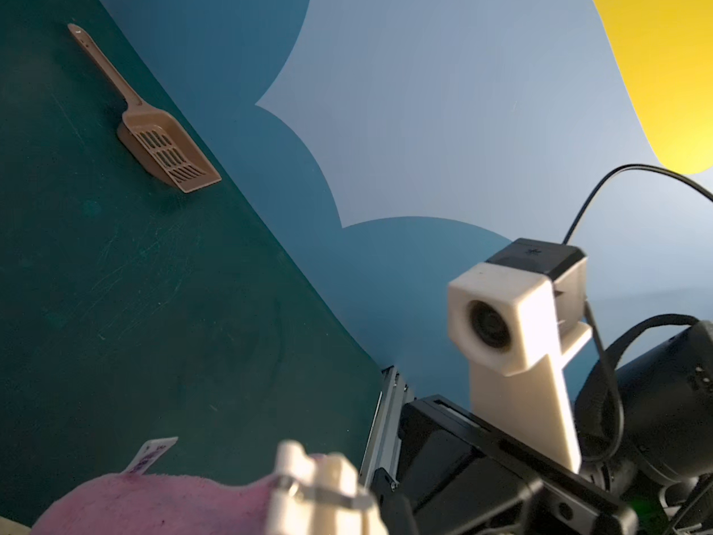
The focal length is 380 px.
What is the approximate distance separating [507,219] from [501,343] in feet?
1.53

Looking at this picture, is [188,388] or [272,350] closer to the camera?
[188,388]

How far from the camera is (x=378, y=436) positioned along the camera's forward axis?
0.54m

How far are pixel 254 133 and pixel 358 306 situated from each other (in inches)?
12.08

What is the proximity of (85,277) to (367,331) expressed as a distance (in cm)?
43.9

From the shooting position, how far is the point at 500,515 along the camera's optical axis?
14.1cm

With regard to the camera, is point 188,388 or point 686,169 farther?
point 686,169

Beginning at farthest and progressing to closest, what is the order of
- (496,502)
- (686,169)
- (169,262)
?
(686,169)
(169,262)
(496,502)

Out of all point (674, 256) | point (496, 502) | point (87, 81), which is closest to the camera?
point (496, 502)

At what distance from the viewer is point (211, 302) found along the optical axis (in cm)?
42.5

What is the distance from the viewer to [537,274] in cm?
13.5

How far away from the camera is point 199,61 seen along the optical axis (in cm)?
58.7

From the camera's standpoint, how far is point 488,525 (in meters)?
0.14

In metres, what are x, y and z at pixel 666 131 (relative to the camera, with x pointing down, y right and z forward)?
(-0.162, 0.400, 0.474)

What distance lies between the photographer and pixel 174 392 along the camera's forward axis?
33.8 cm

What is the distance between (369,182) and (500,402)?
0.46 m

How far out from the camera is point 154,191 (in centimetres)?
43.9

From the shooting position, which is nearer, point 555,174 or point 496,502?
point 496,502

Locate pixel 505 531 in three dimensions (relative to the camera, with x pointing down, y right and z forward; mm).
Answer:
(95, 58, 137)

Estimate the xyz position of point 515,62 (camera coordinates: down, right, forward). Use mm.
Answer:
(-245, 206, 491)

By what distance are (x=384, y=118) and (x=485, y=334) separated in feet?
1.54

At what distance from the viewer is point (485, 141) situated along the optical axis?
0.53 m

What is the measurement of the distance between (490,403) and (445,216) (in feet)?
1.43
